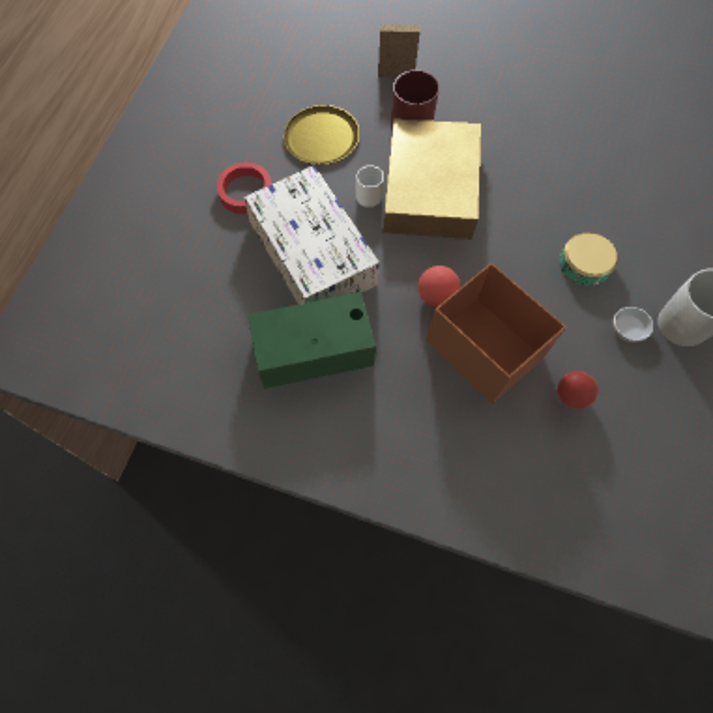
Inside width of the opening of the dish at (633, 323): 0.06 meters
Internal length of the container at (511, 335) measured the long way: 0.14 meters
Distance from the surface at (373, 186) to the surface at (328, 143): 0.17 meters
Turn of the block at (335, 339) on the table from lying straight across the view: 13°
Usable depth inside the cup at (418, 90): 0.09 meters
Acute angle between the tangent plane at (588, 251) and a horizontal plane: 0°
